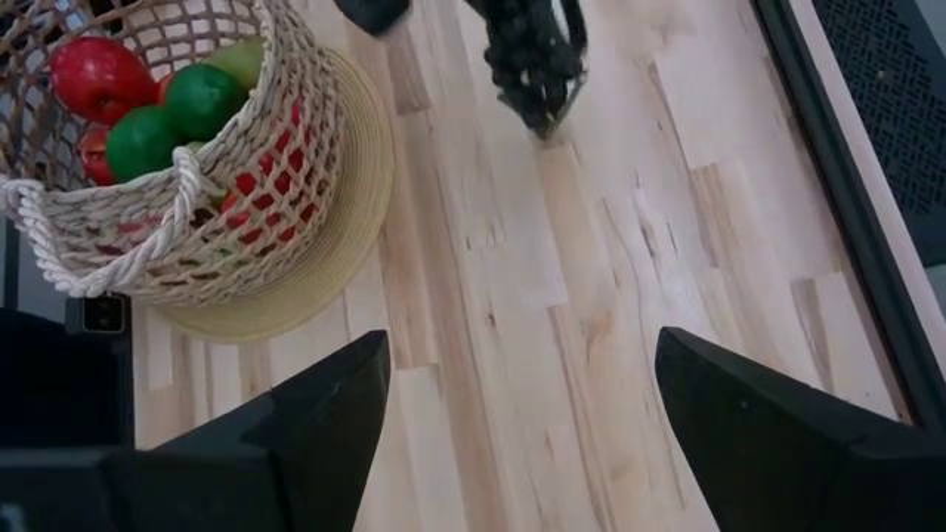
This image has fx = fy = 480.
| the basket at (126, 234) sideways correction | left 27 cm |
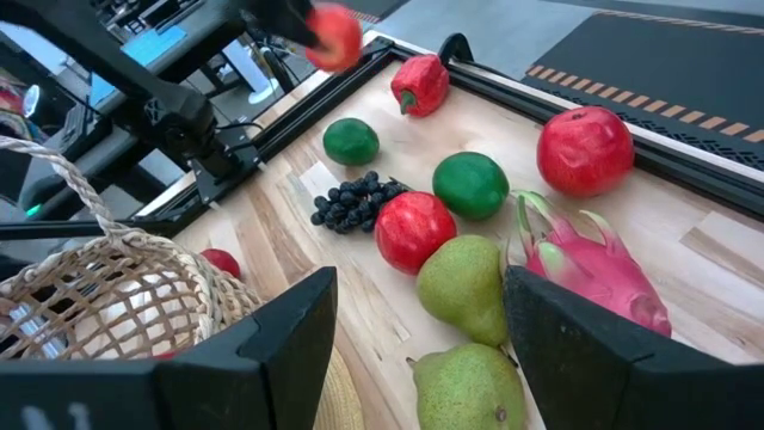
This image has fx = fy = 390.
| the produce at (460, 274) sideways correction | right 5 cm |
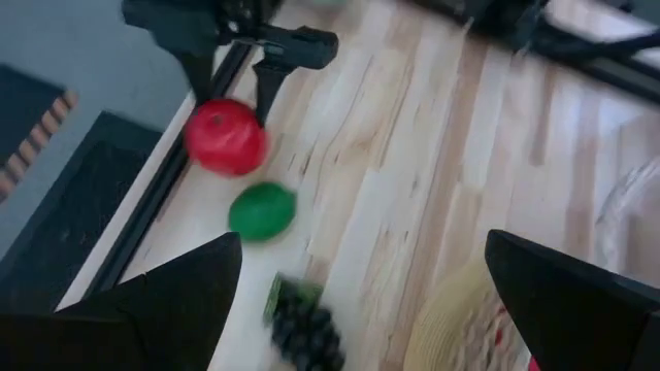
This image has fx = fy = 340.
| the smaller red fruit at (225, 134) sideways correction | left 12 cm |
